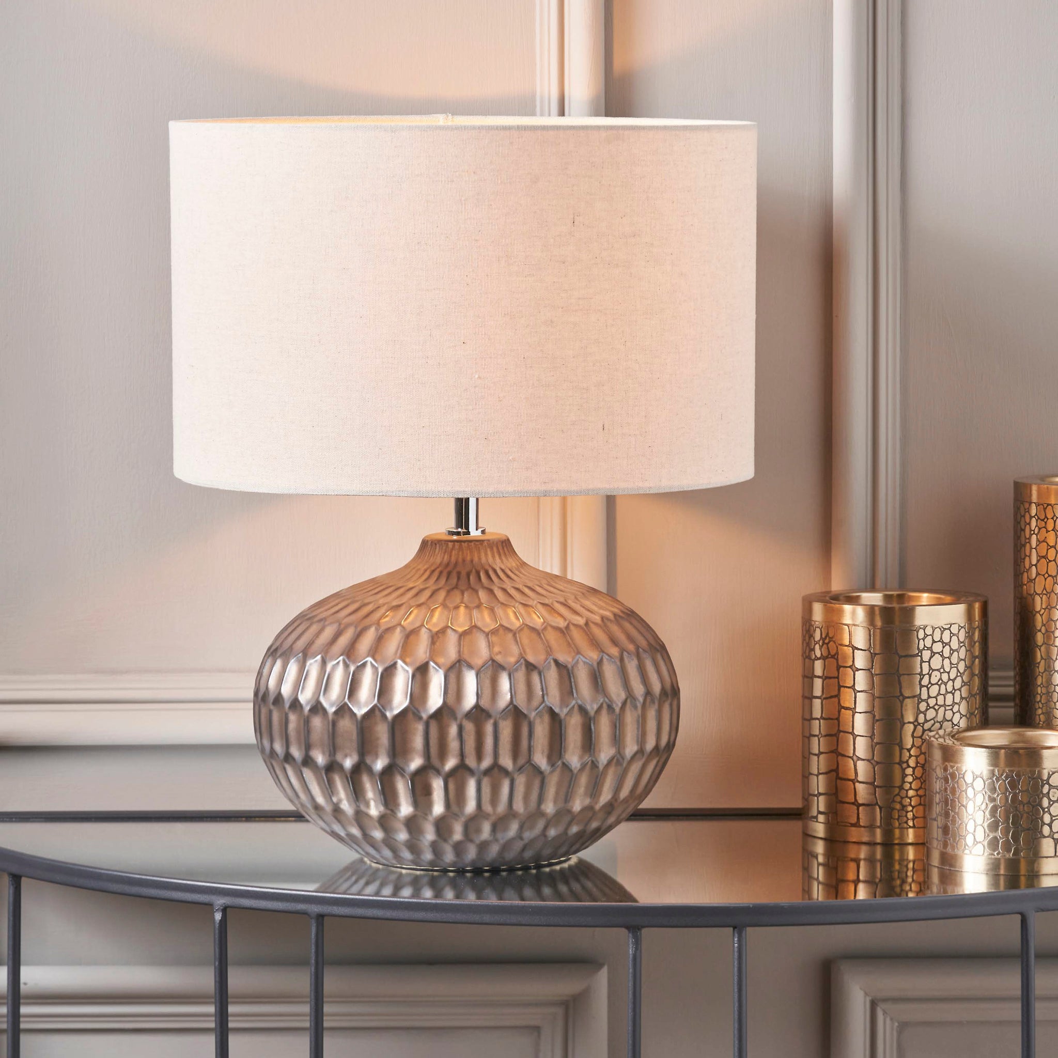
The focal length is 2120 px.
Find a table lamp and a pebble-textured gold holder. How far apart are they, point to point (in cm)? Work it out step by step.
Table lamp: pixel (467, 406), depth ~ 119.9 cm
Pebble-textured gold holder: pixel (885, 703), depth ~ 138.4 cm
Gap across the image ~ 32.5 cm
Depth gap = 138.4 - 119.9 = 18.5 cm
Straight-line distance = sqrt(gap across the image**2 + depth gap**2) = sqrt(32.5**2 + 18.5**2) = 37.4 cm
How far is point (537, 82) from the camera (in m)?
1.516
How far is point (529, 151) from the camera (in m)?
1.187
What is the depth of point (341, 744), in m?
1.276
